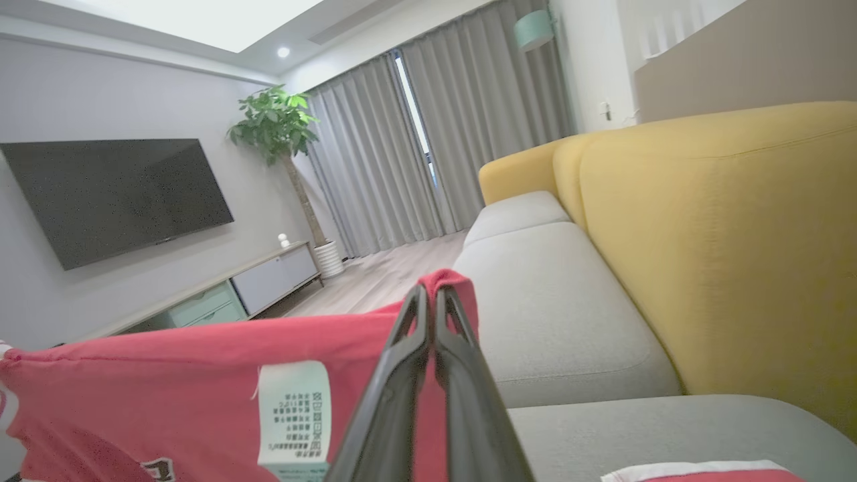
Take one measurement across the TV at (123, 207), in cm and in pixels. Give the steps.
Actual size ≈ 72.4 cm
Opposite edges: (104, 141), (136, 249)
Size in the image = √((136 - 104)² + (249 - 141)²) = 113 px
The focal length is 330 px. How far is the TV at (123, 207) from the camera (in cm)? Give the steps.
Distance = focal length · actual size / size in the image = 330 · 72.4 / 113 = 211.4 cm
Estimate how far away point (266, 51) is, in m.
3.208
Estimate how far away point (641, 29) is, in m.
1.326
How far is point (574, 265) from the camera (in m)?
0.968
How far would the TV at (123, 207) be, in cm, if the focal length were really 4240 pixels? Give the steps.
Distance = focal length · actual size / size in the image = 4240 · 72.4 / 113 = 2716.6 cm
